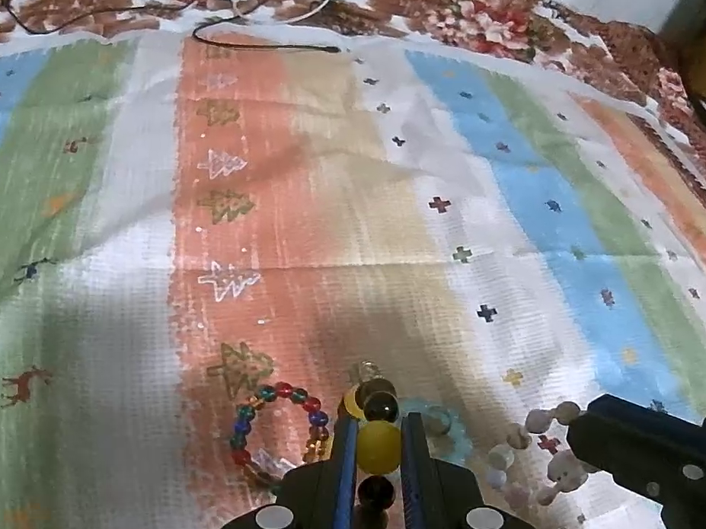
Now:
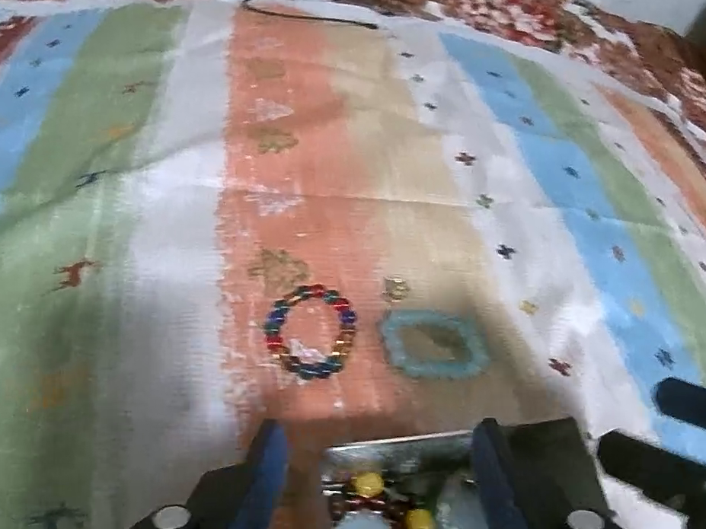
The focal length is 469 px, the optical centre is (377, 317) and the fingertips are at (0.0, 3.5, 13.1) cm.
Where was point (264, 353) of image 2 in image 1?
[231, 470]
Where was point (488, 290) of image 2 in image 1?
[470, 364]
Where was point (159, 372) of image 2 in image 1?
[124, 500]
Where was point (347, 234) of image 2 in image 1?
[314, 315]
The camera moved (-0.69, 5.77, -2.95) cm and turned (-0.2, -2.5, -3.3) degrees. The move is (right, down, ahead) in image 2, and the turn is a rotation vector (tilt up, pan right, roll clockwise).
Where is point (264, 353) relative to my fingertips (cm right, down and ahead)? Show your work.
Match in image 1: (231, 470)
Lens distortion: too large to triangulate
Estimated depth: about 27.2 cm
Right of the camera: about -6.7 cm
Down from the camera: about 2.2 cm
From the fingertips = (right, down, depth) - fingertips = (-6.7, 2.2, 27.2) - (0.0, 3.5, 13.1) = (-6.7, -1.3, 14.1) cm
Between the fingers? no
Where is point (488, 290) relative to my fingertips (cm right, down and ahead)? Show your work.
Match in image 1: (470, 364)
Lens distortion: small
Without the rotation = (470, 364) rotated by (0.2, 2.5, 3.3) degrees = (489, 369)
Parallax in y = 369 - 290 = 79 px
Pixels from centre = 369 - 317 = 52 px
Depth = (focal length * move down - pixels from centre * move ahead) / parallax = (469 * 5.77 - 52 * (-2.95)) / 79 = (2706.13 - (-153.4)) / 79 = 2859.53 / 79 = 36.2 cm
Right of the camera = (x - centre x) * depth / focal length = (488 - 377) * 36.2 / 469 = 8.6 cm
Down from the camera = (y - centre y) * depth / focal length = (290 - 317) * 36.2 / 469 = -2.1 cm
From the fingertips = (right, down, depth) - fingertips = (8.6, -2.1, 36.2) - (0.0, 3.5, 13.1) = (8.6, -5.6, 23.1) cm
Between the fingers? no
